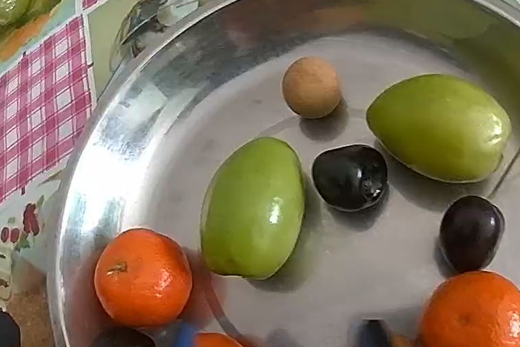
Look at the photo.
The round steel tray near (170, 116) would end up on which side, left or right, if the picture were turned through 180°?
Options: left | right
right
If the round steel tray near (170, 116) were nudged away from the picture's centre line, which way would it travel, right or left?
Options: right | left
left
